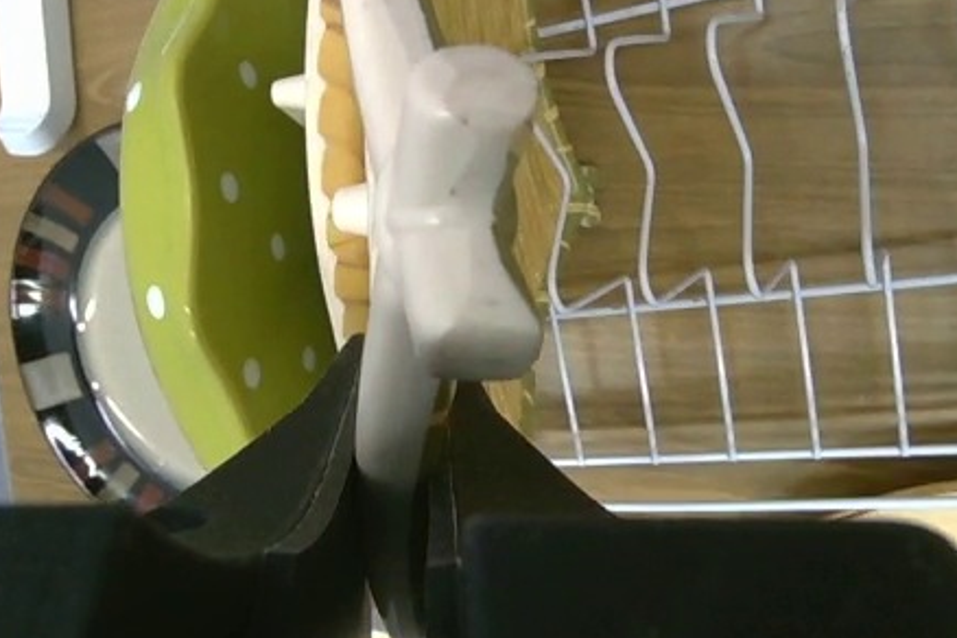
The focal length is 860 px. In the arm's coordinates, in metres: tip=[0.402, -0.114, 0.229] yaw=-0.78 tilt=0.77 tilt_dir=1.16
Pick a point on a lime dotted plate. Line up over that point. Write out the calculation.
Lime dotted plate: pixel (217, 232)
Where the gripper would land: (599, 211)
Error right in the image: about -0.049 m
Error up in the image: about 0.017 m, after correcting for the viewing angle (in raw pixels, the point is below the landing spot)
Image right, in the arm's axes = (cos(yaw), sin(yaw)) = (cos(-0.78), sin(-0.78)) = (0.711, -0.703)
Image up, in the arm's axes = (-sin(yaw), cos(yaw)) = (0.703, 0.711)
Move = error right * image right + error up * image up = -0.049 * (0.711, -0.703) + 0.017 * (0.703, 0.711) = (-0.023, 0.047) m
Goal = tip + move = (0.402, -0.114) + (-0.023, 0.047) = (0.379, -0.067) m
Length of the move = sqrt((-0.023)^2 + 0.047^2) = 0.052 m
Lined up already (within 0.02 m)? 0.052 >= 0.02, so no
